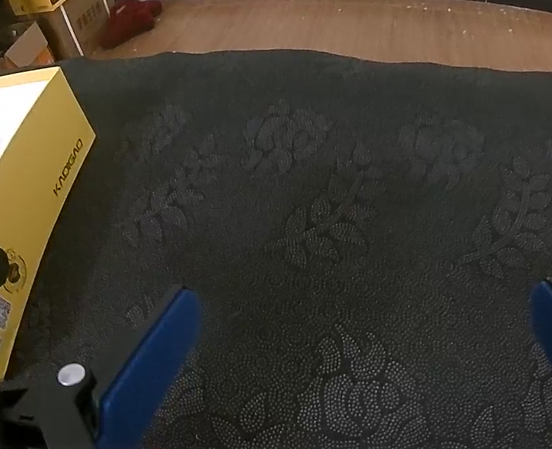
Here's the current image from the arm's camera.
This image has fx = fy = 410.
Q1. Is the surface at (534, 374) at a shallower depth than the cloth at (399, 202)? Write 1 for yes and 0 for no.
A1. 1

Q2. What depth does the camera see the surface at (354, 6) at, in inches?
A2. about 53.6 in

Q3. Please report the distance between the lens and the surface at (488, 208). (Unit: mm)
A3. about 333 mm

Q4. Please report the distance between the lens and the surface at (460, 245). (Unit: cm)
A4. about 32.1 cm

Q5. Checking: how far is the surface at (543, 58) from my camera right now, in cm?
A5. about 108.1 cm

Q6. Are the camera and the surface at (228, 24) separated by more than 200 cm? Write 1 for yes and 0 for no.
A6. 0

